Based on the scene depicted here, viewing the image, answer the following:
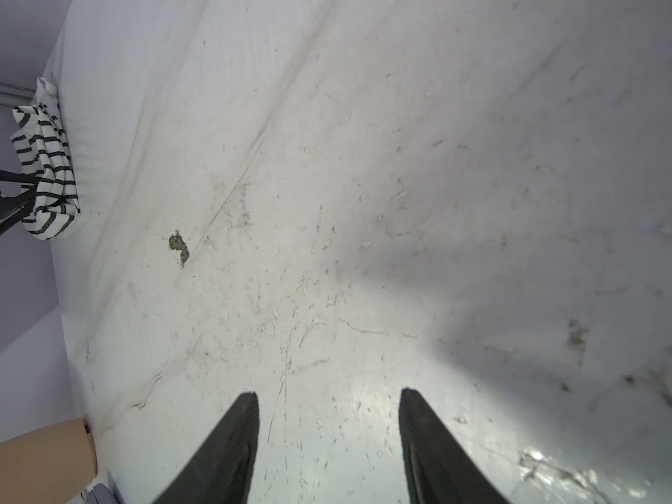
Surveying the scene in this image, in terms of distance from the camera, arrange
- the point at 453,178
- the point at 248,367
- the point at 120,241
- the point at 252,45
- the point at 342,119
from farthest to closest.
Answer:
the point at 120,241, the point at 248,367, the point at 252,45, the point at 342,119, the point at 453,178

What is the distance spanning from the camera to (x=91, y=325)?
1.312 feet

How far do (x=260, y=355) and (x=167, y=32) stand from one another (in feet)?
0.721

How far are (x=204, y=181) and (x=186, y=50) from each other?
0.083 m

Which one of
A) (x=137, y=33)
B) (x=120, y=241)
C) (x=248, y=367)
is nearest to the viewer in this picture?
(x=248, y=367)

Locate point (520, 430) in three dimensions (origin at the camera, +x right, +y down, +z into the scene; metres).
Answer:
(0.061, 0.055, 0.097)

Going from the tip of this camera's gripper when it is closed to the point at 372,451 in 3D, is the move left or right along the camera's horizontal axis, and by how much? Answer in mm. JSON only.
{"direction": "right", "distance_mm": 21}

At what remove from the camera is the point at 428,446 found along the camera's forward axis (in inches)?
2.78

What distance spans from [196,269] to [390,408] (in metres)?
0.160

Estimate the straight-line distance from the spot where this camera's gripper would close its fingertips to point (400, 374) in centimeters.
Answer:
4.0

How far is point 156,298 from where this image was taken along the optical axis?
10.03 inches

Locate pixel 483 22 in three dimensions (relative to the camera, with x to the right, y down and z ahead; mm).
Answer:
(46, -68, 89)

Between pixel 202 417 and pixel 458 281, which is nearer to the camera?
pixel 458 281

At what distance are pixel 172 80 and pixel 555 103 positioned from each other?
8.98 inches

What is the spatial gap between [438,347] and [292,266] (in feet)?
0.257

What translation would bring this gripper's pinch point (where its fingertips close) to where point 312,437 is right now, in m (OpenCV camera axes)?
(-0.009, 0.046, 0.060)

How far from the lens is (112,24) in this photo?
24.8cm

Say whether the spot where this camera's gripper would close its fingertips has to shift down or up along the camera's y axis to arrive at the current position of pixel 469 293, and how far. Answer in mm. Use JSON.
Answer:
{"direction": "up", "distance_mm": 34}

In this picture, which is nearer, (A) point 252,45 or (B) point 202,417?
(A) point 252,45

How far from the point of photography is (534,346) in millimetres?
92

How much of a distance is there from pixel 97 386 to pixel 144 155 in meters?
0.379

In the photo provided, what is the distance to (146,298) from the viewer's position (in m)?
0.270

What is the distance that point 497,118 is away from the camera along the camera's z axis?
0.295 ft

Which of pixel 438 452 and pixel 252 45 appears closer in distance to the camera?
pixel 438 452

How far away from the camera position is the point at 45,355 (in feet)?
1.780

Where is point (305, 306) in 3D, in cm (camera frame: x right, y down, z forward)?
(-1.6, 2.7, 14.7)

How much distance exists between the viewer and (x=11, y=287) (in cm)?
50.9
